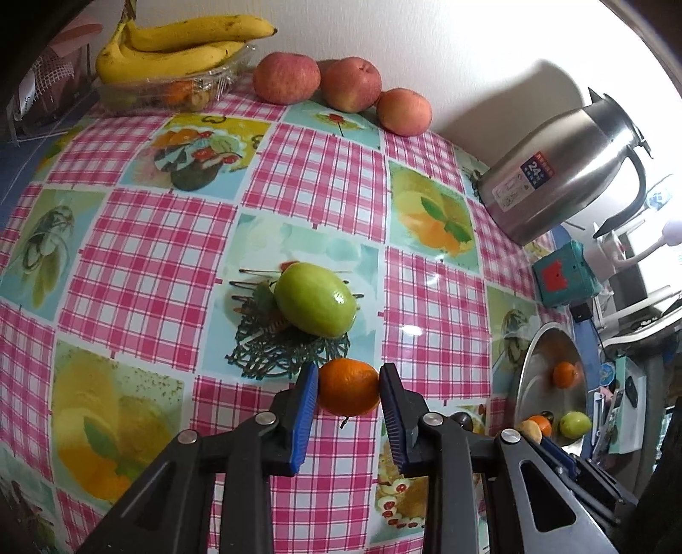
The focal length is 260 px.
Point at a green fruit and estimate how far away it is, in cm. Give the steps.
Location: (315, 305)
Opposite edges: (278, 280), (354, 321)
Span in the image = sqrt((354 - 278)^2 + (321 - 280)^2) = 86 px
True span ≈ 5.2 cm
Depth = focal length * true span / span in the image = 260 * 5.2 / 86 = 15.7 cm
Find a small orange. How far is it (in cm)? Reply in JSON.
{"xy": [350, 393], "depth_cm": 11.3}
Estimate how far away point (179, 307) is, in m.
0.14
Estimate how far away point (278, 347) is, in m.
0.16
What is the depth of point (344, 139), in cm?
24.6
